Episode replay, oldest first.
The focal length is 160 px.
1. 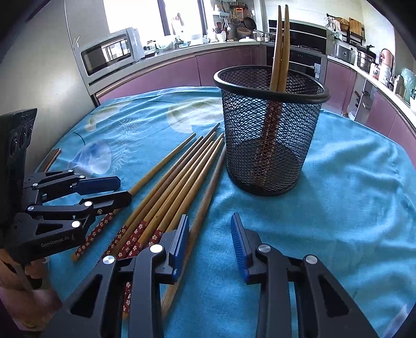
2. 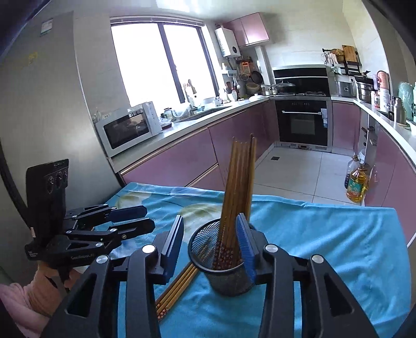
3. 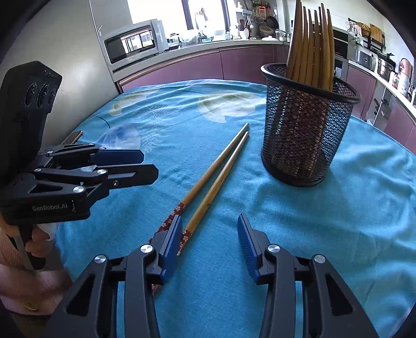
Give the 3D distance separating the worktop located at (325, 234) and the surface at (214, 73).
114.4 cm
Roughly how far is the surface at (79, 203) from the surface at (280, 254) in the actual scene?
11.6 cm
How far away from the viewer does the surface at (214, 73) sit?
92.9 cm
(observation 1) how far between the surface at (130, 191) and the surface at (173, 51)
118.8 cm
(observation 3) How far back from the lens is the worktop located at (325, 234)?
10.5 cm
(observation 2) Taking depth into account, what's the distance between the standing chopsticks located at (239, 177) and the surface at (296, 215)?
19.2 cm
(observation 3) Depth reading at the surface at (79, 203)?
7.0 cm
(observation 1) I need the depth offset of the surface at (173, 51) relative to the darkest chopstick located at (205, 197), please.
70.6 cm
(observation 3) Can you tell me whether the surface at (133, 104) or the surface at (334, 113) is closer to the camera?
the surface at (334, 113)
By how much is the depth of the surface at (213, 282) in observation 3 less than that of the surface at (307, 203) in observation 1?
3.0 cm
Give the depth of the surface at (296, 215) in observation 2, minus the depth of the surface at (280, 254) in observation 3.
22.9 cm
